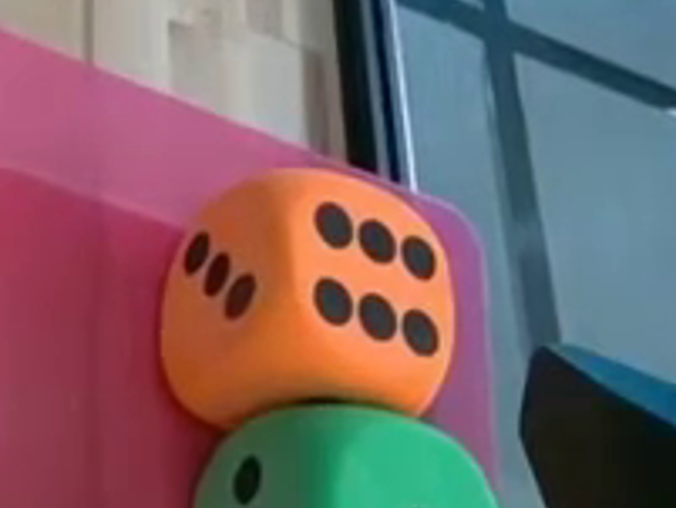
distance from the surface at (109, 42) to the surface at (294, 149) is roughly 10.9 cm
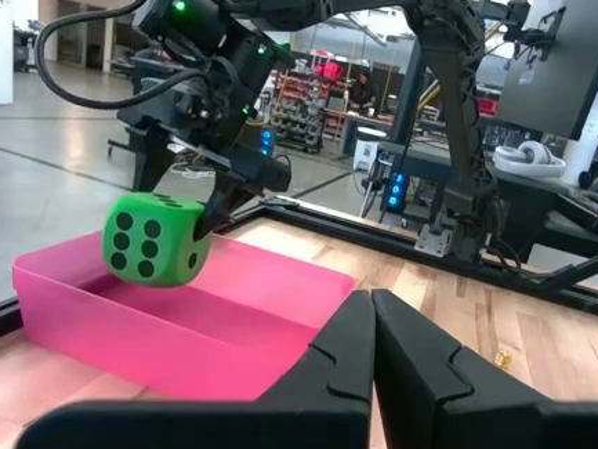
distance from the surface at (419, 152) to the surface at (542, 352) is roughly 69.1 cm
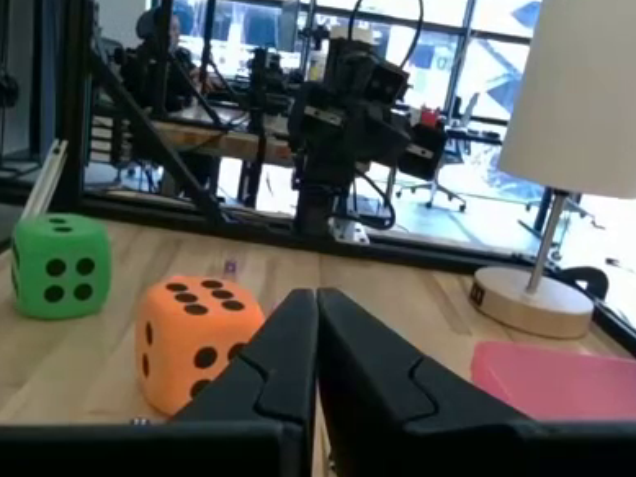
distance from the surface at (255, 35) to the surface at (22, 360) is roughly 402.6 cm
